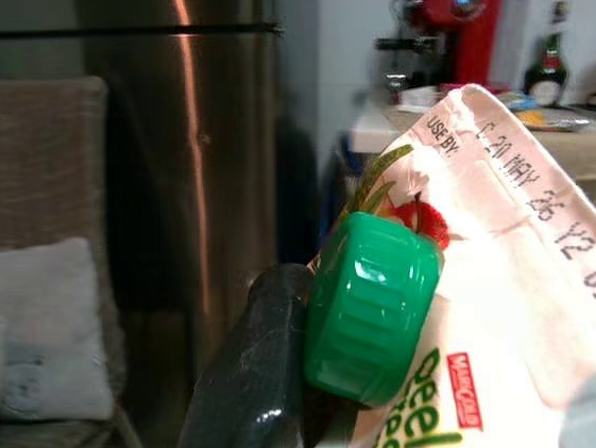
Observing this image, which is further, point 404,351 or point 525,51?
point 525,51

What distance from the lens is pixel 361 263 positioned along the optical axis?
0.063m

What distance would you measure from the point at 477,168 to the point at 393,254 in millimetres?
27

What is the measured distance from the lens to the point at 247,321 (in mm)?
69

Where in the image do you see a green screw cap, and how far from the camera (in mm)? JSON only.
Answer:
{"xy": [370, 308], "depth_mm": 62}

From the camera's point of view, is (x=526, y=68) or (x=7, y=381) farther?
(x=526, y=68)

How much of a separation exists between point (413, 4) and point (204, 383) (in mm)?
1037

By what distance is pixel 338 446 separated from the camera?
0.065m

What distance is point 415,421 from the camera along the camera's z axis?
6.1cm

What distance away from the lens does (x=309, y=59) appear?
973 mm

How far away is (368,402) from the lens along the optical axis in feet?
0.213

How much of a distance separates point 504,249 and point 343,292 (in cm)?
2.8

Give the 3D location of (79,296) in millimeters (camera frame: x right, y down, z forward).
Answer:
(-326, 108, 646)

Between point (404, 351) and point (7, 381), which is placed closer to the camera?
point (404, 351)

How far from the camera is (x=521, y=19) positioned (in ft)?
3.013

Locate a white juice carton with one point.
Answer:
(495, 301)

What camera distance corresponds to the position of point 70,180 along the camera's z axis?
2.330ft

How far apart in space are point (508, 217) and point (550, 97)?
1140mm

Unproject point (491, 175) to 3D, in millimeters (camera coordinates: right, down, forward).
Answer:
(34, -9, 75)
